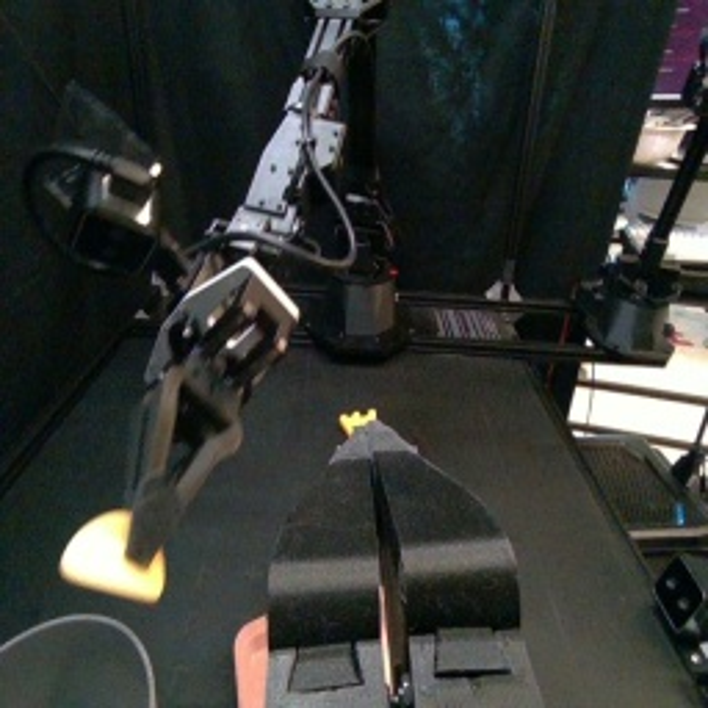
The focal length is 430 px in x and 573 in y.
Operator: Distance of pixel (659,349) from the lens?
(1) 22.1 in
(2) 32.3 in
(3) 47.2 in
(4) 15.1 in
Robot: (2) 32.3 in
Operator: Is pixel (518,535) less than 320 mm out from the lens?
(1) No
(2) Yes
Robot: (1) No
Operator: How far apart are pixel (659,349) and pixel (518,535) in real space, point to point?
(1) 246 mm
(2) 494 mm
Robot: (2) 494 mm
